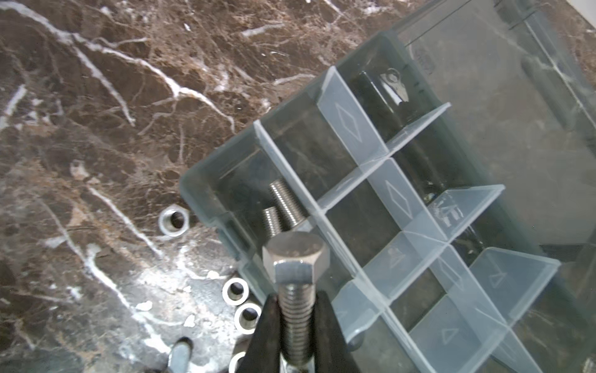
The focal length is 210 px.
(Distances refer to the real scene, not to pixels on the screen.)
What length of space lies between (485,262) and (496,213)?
4.5 centimetres

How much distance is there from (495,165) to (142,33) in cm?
37.4

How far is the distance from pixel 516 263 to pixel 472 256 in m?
0.04

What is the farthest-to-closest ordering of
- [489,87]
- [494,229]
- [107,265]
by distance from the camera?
[489,87] > [494,229] > [107,265]

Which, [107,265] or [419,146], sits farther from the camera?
[419,146]

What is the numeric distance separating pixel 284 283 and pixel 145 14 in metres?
0.25

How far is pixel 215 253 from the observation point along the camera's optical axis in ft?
0.61

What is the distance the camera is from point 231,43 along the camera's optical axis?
20.0 centimetres

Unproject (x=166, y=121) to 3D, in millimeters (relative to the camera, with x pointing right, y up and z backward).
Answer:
(-118, 53, -188)

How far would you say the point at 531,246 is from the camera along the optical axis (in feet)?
0.58

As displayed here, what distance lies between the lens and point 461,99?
22.7 centimetres

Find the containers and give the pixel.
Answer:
[206,187]

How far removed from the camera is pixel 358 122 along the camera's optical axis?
0.17 meters

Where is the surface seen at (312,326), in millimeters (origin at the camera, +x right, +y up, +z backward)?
(5, -51, -80)

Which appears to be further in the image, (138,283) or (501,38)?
(501,38)

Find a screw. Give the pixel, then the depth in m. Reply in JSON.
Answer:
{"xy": [295, 255], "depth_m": 0.077}

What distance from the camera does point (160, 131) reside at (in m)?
0.19

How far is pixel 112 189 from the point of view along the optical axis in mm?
178

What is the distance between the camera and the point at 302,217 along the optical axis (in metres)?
0.18
